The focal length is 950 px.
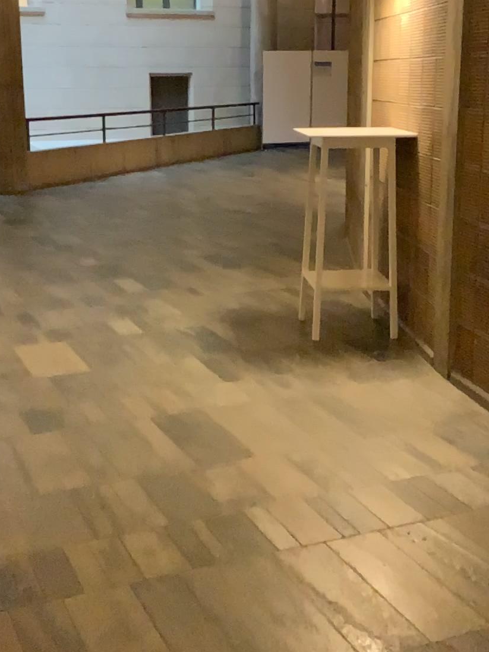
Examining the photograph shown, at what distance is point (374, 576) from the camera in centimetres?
294

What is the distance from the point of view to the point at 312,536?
318cm

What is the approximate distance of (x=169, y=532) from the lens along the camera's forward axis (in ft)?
10.5

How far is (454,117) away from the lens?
4510mm

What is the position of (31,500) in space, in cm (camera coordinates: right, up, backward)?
(-76, -62, -341)

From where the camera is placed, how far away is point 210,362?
497 centimetres

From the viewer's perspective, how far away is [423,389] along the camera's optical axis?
15.2 feet

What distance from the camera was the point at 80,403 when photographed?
4397 mm

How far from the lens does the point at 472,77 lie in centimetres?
430

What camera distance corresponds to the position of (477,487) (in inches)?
140

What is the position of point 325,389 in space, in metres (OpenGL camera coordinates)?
(0.39, -0.30, -4.61)

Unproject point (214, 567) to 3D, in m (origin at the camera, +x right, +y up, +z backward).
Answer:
(-0.09, -0.75, -2.98)
